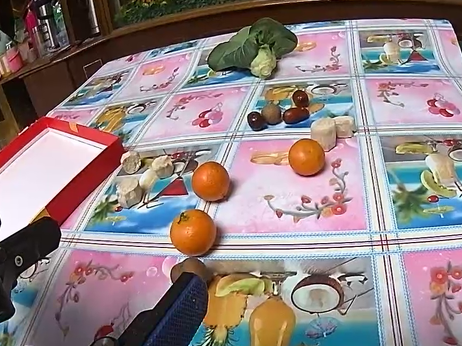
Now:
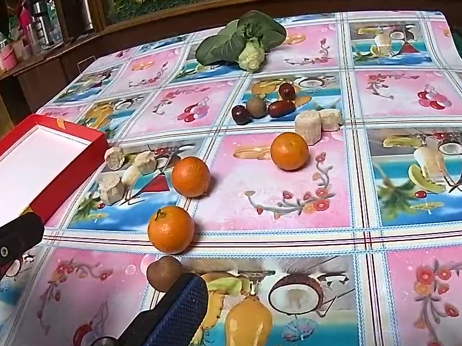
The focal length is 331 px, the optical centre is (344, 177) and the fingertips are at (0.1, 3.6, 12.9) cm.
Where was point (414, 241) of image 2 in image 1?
[428, 243]
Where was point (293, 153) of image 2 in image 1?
[311, 159]
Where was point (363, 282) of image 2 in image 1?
[381, 282]
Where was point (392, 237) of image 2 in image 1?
[407, 239]
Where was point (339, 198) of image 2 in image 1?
[355, 202]
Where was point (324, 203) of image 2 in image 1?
[341, 207]
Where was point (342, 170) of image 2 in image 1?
[357, 176]
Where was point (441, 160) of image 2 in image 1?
[451, 166]
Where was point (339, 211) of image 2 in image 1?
[356, 215]
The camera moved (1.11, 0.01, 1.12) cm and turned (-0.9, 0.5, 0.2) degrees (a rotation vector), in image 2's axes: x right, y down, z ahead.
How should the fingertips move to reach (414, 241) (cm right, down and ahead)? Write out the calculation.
In image 1: (428, 243)
Lens distortion: too large to triangulate
Depth ≈ 22.0 cm
Right of the camera ≈ 4.8 cm
Down from the camera ≈ 4.4 cm
From the fingertips = (right, down, depth) − fingertips = (4.8, 4.4, 22.0) − (0.1, 3.6, 12.9) = (4.7, 0.8, 9.1) cm
Between the fingers? no
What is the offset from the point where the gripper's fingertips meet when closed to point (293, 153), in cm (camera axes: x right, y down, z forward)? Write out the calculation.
In image 1: (311, 159)
Lens distortion: small
With the camera's turn undone = (311, 159) rotated by (0.9, -0.5, -0.2) degrees = (308, 154)
Parallax in x = 308 − 293 = 15 px
Pixels from centre = 308 − 344 = -36 px
Depth = (focal length × move right − pixels from centre × move ahead) / parallax = (331 × 1.11 − (-36) × 1.12) / 15 = (367.41 − (-40.32)) / 15 = 407.73 / 15 = 27.2 cm
Right of the camera = (x − centre x) × depth / focal length = (293 − 344) × 27.2 / 331 = -4.2 cm
Down from the camera = (y − centre y) × depth / focal length = (153 − 177) × 27.2 / 331 = -2.0 cm
From the fingertips = (right, down, depth) − fingertips = (-4.2, -2.0, 27.2) − (0.1, 3.6, 12.9) = (-4.3, -5.6, 14.3) cm
Between the fingers? no
